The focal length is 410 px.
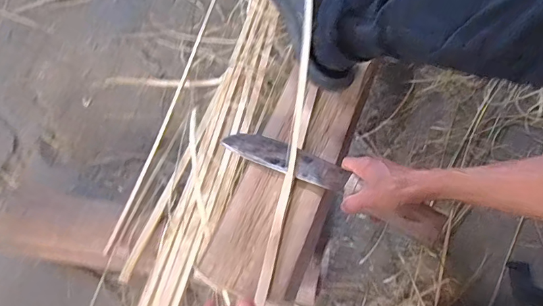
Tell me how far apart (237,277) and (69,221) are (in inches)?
11.36

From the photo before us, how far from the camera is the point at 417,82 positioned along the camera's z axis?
27.72 inches

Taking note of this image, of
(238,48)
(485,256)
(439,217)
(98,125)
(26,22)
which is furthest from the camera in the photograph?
(26,22)

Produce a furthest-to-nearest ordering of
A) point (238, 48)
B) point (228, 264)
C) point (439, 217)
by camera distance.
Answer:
point (238, 48), point (228, 264), point (439, 217)

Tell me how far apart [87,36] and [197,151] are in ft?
1.318

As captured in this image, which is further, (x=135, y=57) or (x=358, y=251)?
(x=135, y=57)

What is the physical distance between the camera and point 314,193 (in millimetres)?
531

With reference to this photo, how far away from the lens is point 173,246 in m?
0.558

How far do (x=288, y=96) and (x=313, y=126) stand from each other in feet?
0.176

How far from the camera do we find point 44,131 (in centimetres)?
80.9

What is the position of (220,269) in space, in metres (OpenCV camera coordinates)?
(-0.060, 0.141, 0.503)

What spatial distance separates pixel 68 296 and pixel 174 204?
0.813 feet

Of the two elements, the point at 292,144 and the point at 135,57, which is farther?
the point at 135,57

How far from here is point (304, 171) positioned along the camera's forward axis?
539mm

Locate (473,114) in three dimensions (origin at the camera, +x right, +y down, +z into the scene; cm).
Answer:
(35.5, -6.9, 68.5)

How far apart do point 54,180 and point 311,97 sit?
18.67 inches

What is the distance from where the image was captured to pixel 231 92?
68.4 cm

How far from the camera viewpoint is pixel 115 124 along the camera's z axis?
2.574 ft

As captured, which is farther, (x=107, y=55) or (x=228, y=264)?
(x=107, y=55)

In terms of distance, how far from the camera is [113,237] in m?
0.585

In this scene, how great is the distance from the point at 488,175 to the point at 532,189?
0.044m

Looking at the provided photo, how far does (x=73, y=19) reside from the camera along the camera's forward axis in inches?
35.12

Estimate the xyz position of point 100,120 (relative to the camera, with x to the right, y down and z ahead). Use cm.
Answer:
(-29.9, -5.5, 79.7)
